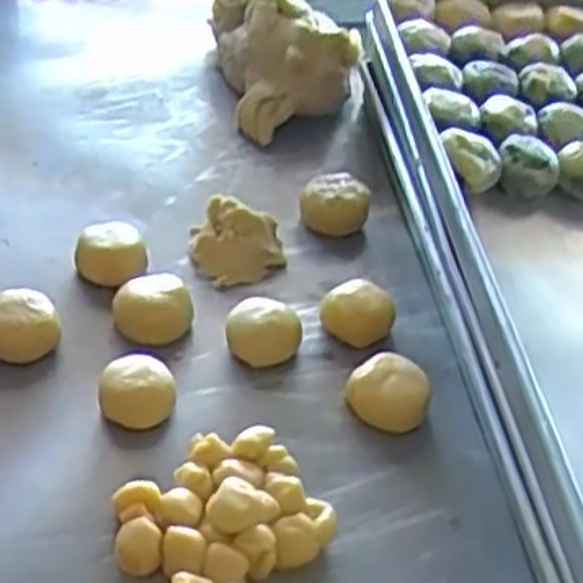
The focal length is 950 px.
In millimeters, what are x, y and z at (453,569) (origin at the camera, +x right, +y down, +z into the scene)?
(72, 124, 421)

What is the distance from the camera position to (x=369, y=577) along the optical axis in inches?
16.18

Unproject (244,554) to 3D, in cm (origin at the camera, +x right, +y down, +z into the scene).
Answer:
(-2.0, 11.0, 39.0)

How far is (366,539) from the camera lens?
424mm

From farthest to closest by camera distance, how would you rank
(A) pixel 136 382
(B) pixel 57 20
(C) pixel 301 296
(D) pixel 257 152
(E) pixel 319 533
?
1. (B) pixel 57 20
2. (D) pixel 257 152
3. (C) pixel 301 296
4. (A) pixel 136 382
5. (E) pixel 319 533

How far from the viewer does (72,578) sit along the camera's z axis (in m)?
0.385

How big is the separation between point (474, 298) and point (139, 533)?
0.198 m

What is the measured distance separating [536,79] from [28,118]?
0.328 meters

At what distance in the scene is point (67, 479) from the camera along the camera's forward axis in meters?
0.424

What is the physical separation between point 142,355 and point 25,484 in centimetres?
8.5

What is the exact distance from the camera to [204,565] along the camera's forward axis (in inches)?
15.20

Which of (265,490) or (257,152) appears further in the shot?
(257,152)

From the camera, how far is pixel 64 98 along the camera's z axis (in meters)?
0.656

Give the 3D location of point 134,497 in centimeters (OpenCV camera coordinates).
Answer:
(-6.7, 8.8, 39.8)

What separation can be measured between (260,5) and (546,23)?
191 millimetres

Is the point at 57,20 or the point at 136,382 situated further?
the point at 57,20

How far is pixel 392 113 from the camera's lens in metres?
0.613

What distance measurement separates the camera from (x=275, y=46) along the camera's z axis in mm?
635

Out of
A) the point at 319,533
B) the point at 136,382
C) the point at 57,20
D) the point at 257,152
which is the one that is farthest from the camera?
the point at 57,20

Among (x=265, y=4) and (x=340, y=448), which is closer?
(x=340, y=448)

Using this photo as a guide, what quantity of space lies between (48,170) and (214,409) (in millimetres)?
214

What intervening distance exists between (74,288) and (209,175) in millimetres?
130

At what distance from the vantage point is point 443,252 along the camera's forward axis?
0.510 metres
